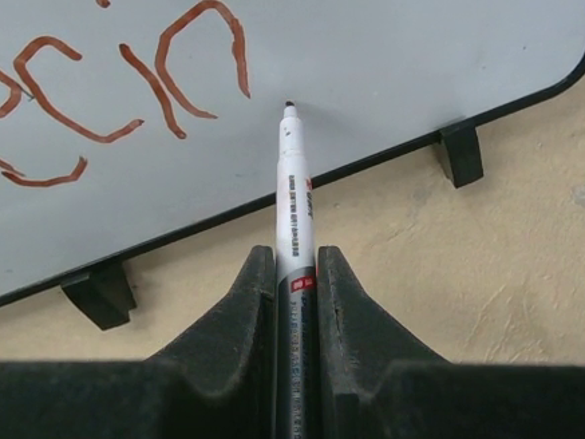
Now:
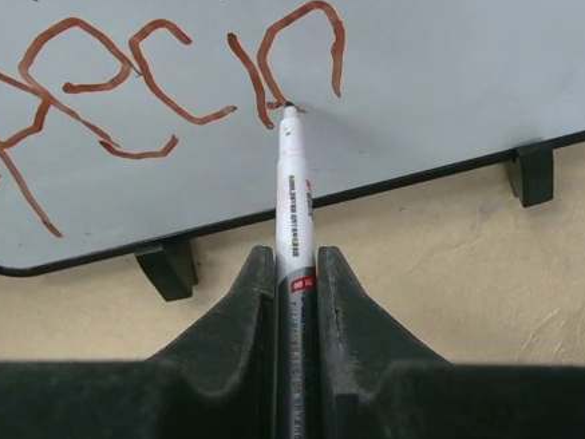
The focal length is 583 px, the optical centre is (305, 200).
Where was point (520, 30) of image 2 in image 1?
[423, 9]
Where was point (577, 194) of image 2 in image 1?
[508, 169]
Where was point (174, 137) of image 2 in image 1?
[82, 158]
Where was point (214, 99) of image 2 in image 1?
[118, 115]
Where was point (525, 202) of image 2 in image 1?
[457, 183]
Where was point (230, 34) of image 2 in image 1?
[122, 44]
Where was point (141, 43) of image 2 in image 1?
[27, 64]
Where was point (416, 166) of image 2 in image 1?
[342, 160]
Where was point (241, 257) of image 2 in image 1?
[178, 274]
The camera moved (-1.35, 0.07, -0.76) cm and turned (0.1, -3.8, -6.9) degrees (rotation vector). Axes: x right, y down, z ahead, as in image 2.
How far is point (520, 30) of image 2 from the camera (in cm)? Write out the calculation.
Match in image 1: (423, 9)
Lens distortion: small
With the camera's turn undone = (423, 9) rotated by (-0.1, 3.8, 6.9) degrees = (486, 25)
Disparity in x = 486 - 520 = -34 px
Pixels from centre = 486 - 305 = 181 px
Depth = (focal length · move right - pixels from centre · move ahead) / disparity = (583 · (-1.35) - 181 · (-0.76)) / (-34) = (-787.05 - (-137.56)) / (-34) = -649.49 / (-34) = 19.1 cm
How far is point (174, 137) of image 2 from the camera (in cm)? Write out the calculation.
Match in image 1: (82, 158)
Lens distortion: small
With the camera's turn undone = (82, 158) rotated by (-0.1, 3.8, 6.9) degrees = (132, 136)
Disparity in x = 132 - 174 = -42 px
Pixels from centre = 132 - 305 = -173 px
Depth = (focal length · move right - pixels from centre · move ahead) / disparity = (583 · (-1.35) - (-173) · (-0.76)) / (-42) = (-787.05 - 131.48) / (-42) = -918.53 / (-42) = 21.9 cm
